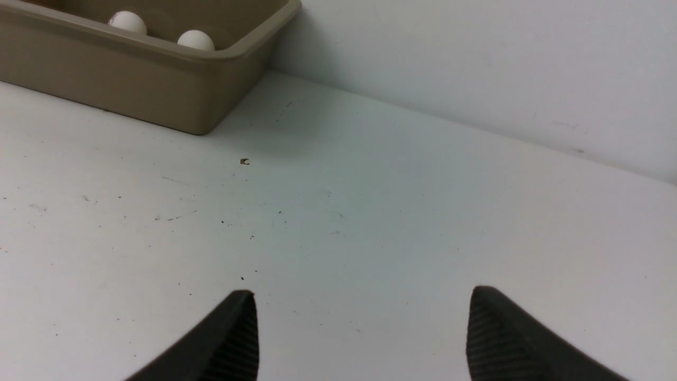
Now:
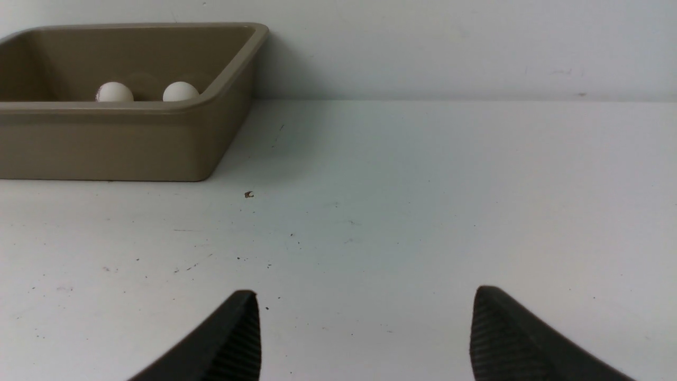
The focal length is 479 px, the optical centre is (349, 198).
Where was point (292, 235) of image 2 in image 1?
[280, 212]
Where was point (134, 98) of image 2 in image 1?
[148, 33]
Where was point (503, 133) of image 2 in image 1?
[501, 167]
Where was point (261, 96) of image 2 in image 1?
[274, 67]
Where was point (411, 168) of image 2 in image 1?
[408, 178]
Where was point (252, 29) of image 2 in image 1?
[286, 1]
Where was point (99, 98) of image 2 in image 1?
[112, 23]
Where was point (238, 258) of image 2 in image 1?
[222, 222]
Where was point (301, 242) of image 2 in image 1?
[288, 222]
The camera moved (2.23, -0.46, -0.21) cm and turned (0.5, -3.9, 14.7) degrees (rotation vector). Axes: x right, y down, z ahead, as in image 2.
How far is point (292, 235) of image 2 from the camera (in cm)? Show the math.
Same point in image 1: (280, 212)
Lens distortion: small
With the camera's turn undone = (280, 212) rotated by (-0.5, 3.9, -14.7) degrees = (319, 229)
Shift in x = 319 - 292 = 27 px
Pixels from centre = 319 - 349 = -30 px
Depth = (focal length · move right - pixels from centre · move ahead) / shift = (479 · 2.23 - (-30) · (-0.21)) / 27 = (1068.17 - 6.3) / 27 = 1061.87 / 27 = 39.3 cm
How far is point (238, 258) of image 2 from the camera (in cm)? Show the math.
Same point in image 1: (222, 222)
Lens distortion: small
With the camera's turn undone = (222, 222) rotated by (-0.5, 3.9, -14.7) degrees = (266, 253)
Shift in x = 266 - 238 = 28 px
Pixels from centre = 266 - 349 = -83 px
Depth = (focal length · move right - pixels from centre · move ahead) / shift = (479 · 2.23 - (-83) · (-0.21)) / 28 = (1068.17 - 17.43) / 28 = 1050.74 / 28 = 37.5 cm
